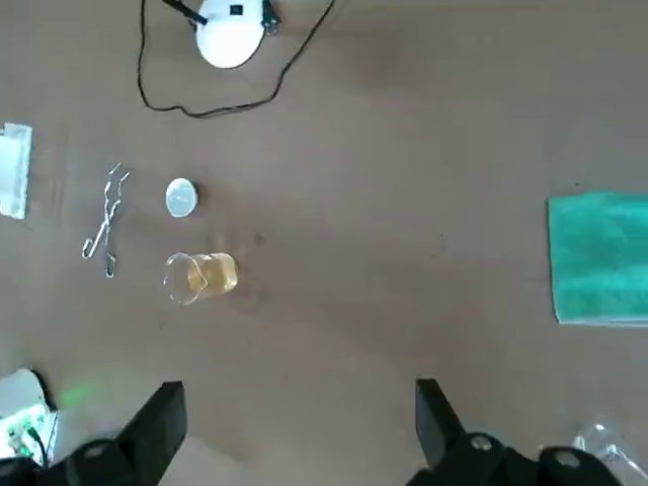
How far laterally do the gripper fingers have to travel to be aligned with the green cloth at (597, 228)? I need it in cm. right 30.6 cm
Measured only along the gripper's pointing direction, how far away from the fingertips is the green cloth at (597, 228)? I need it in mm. about 278 mm
